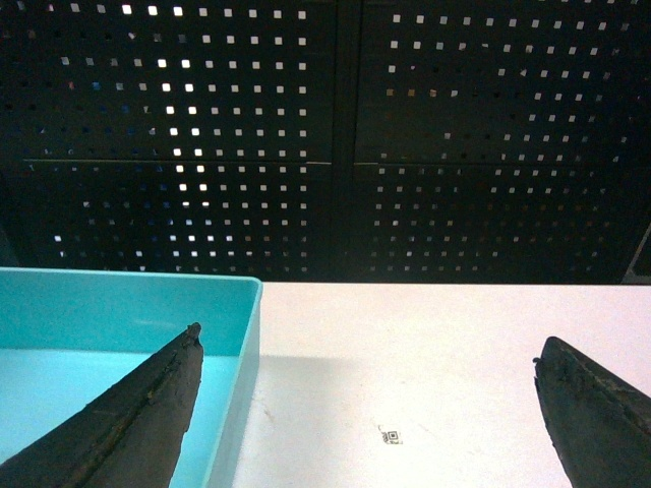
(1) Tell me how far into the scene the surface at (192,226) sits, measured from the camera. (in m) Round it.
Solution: 0.79
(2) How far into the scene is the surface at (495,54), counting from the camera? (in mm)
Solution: 647
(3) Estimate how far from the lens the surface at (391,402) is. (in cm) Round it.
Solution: 39
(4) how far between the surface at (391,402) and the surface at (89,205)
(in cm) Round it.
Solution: 68
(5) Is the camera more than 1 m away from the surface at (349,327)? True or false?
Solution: False
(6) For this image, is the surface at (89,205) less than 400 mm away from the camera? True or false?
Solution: False
